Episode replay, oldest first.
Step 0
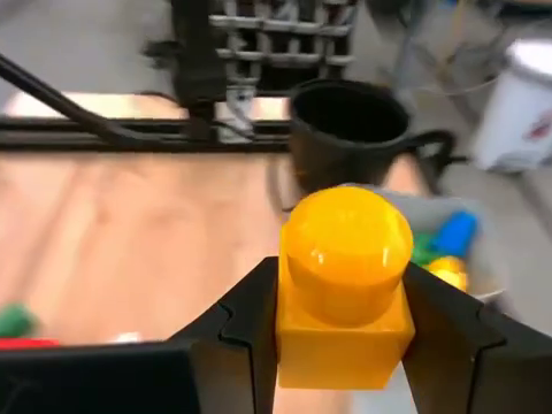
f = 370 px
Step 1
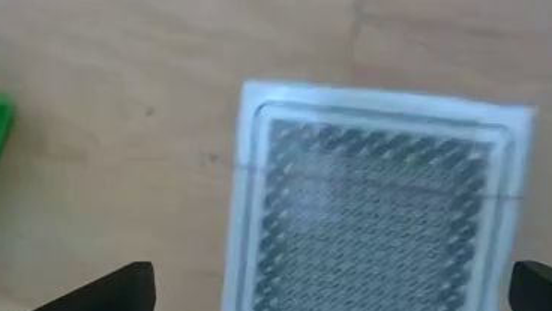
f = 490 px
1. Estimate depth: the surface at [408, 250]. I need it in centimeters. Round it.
11 centimeters
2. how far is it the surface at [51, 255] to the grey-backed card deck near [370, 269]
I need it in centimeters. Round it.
10 centimeters
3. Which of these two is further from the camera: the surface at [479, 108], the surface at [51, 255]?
the surface at [51, 255]
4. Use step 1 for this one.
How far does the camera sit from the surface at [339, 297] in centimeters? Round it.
12 centimeters
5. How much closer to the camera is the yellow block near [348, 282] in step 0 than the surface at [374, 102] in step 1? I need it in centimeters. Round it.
5 centimeters
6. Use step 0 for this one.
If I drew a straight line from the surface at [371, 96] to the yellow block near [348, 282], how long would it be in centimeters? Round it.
53 centimeters
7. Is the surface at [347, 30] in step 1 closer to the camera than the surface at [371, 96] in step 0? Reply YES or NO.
YES
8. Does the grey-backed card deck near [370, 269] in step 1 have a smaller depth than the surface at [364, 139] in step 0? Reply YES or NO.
YES
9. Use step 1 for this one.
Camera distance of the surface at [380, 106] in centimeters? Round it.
11 centimeters
